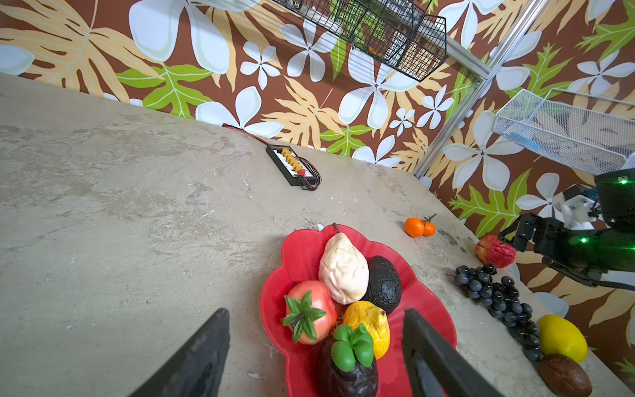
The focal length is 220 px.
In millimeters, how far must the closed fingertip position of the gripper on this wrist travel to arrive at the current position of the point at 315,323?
149

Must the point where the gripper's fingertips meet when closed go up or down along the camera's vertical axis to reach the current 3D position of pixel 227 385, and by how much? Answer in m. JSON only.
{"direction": "down", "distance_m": 0.109}

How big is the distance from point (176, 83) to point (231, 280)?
1.565ft

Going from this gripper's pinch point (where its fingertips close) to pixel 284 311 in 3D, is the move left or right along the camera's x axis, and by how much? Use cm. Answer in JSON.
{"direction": "left", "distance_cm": 3.4}

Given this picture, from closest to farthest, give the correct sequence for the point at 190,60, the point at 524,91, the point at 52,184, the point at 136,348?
the point at 136,348 < the point at 52,184 < the point at 190,60 < the point at 524,91

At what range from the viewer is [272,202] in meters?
0.420

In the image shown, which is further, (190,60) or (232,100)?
(232,100)

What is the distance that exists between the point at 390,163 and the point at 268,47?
0.593m

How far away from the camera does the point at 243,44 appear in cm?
51.8

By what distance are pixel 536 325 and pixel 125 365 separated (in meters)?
0.592

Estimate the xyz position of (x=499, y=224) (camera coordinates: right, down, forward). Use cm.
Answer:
(57.4, 8.4, 69.7)

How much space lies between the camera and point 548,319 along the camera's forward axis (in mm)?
403

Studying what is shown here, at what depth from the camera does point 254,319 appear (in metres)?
0.252

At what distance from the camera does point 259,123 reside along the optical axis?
0.636 meters

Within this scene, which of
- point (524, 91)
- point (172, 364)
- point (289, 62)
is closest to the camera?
point (172, 364)

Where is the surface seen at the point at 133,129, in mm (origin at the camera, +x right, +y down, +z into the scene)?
(-345, -118, 421)

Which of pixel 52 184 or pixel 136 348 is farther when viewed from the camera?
pixel 52 184

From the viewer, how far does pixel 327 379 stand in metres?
0.199

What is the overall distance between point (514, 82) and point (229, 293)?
3.133 ft

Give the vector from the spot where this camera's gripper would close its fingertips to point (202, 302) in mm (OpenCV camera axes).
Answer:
(-124, 58, 151)

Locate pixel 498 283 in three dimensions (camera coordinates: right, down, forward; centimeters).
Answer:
(34.5, 15.5, 42.3)

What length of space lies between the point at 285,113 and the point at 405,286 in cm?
51.7

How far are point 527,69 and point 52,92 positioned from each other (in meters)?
1.169

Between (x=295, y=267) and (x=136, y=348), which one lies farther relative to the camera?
(x=295, y=267)

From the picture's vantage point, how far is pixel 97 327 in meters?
0.196

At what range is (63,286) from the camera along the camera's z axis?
0.683 feet

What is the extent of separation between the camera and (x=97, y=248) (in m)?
0.244
